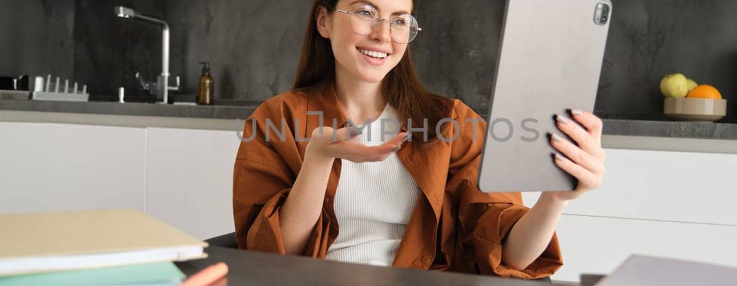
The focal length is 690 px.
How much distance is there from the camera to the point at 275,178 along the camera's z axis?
3.77 feet

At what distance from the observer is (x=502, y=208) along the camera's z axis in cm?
108

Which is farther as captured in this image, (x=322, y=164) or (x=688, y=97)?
(x=688, y=97)

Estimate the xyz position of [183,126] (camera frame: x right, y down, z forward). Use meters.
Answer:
(-0.60, -0.06, 2.25)

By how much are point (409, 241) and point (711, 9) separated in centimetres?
175

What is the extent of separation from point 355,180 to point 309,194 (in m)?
0.16

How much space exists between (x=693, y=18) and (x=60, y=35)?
2646 mm

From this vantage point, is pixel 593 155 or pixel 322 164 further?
pixel 322 164

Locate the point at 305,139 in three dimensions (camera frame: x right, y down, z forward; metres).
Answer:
(-0.11, -0.01, 1.18)

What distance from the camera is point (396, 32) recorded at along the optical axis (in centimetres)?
116

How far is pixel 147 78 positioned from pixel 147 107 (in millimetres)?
826

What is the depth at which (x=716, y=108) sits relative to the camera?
6.75 feet

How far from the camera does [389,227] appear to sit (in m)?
1.15

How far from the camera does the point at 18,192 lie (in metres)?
2.49

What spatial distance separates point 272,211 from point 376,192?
7.4 inches

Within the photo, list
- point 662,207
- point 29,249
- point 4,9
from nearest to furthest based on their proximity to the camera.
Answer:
1. point 29,249
2. point 662,207
3. point 4,9

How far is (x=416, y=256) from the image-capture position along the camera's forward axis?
1.10 meters

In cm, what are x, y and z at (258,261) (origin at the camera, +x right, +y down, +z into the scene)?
(-9, 10, 57)

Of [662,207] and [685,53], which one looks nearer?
[662,207]

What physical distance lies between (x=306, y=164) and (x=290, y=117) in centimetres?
21

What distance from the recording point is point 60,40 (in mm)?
3144

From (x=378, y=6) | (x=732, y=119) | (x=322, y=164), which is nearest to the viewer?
(x=322, y=164)

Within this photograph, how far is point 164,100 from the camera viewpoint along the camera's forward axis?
2.87 meters
